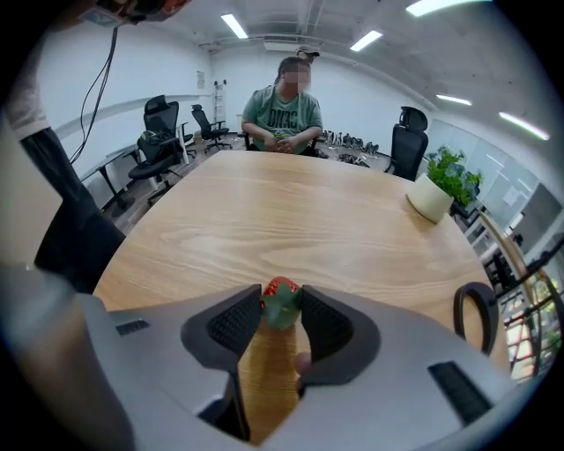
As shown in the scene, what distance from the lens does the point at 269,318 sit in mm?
99

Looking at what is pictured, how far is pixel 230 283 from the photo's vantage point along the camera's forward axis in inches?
4.66

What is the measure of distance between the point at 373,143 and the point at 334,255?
17.805ft

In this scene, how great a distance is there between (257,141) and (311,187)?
0.799 metres

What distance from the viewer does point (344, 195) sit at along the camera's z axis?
0.808 ft

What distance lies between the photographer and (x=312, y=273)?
0.437 feet

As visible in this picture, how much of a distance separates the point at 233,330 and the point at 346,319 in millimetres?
68

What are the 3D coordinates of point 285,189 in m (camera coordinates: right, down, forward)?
(0.004, -0.059, 0.242)

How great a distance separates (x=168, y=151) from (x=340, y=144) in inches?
182.04

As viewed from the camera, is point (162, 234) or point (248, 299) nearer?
point (248, 299)

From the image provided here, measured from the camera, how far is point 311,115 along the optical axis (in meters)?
0.795

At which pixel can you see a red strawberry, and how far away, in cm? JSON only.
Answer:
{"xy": [278, 299], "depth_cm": 10.2}

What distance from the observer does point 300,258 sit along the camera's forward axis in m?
0.145

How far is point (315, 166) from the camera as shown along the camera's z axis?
0.342 meters

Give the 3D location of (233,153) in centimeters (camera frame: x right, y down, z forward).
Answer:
(-15.7, -21.4, 37.5)

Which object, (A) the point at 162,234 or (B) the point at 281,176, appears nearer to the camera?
(A) the point at 162,234

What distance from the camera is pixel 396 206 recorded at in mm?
243

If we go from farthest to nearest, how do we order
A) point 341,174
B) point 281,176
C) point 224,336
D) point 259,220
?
1. point 341,174
2. point 281,176
3. point 259,220
4. point 224,336
